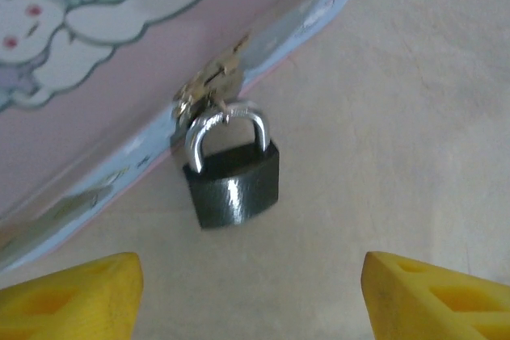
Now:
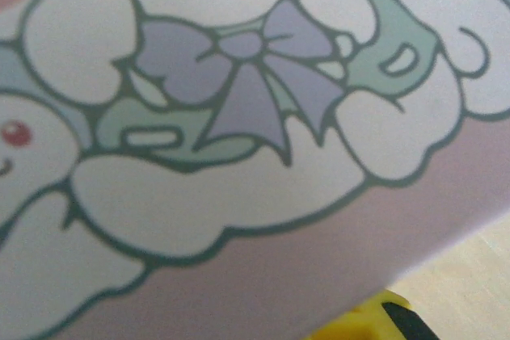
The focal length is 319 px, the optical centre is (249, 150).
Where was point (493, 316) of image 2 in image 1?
out of view
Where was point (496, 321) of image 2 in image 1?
out of view
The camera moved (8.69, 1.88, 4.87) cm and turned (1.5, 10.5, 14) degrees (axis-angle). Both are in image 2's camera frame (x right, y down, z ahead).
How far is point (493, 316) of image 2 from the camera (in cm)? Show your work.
Match in image 1: out of view, so can't triangulate
Depth: about 11.9 cm
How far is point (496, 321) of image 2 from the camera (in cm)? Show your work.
Match in image 1: out of view, so can't triangulate
Depth: about 11.9 cm
